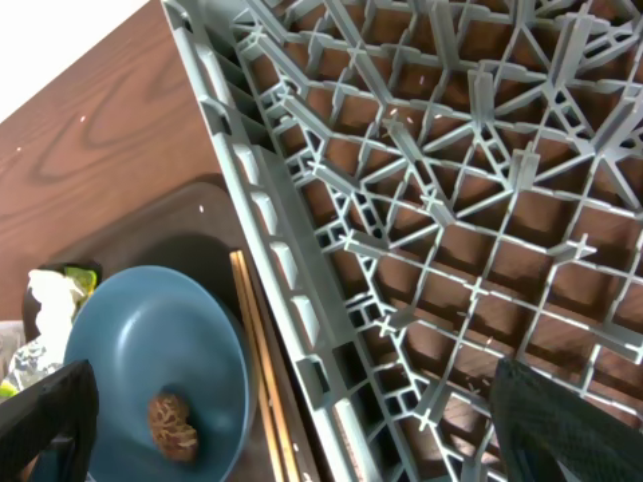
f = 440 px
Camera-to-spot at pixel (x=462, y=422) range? 12.2 inches
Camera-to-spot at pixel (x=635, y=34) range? 10.9 inches
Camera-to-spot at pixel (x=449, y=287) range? 12.6 inches
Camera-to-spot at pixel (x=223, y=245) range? 15.6 inches
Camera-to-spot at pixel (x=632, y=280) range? 10.7 inches
